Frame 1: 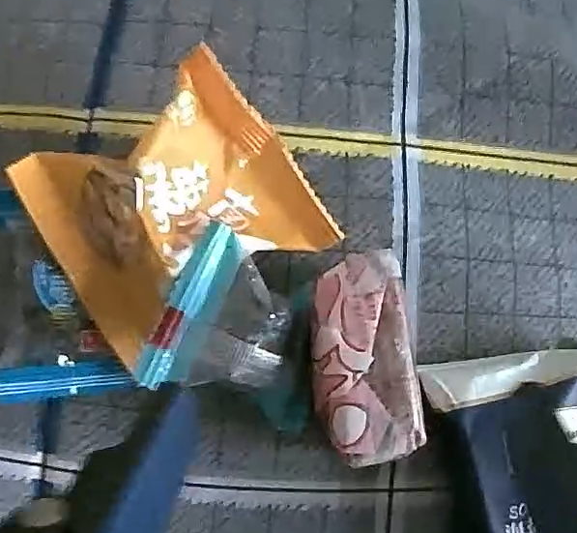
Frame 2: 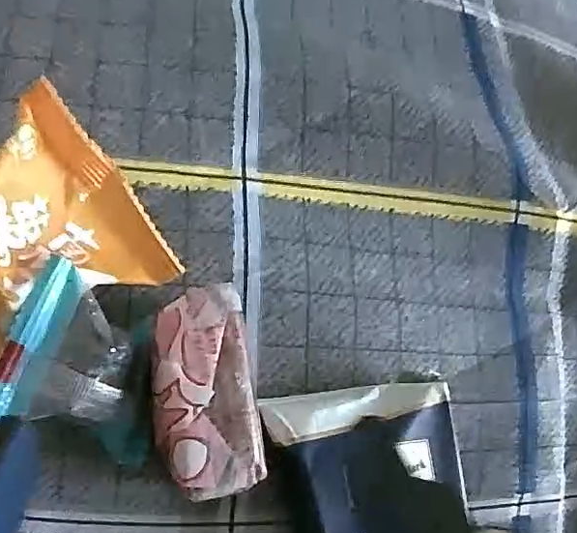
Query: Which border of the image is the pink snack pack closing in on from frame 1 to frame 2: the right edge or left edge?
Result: left edge
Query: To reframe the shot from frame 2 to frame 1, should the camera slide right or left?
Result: left
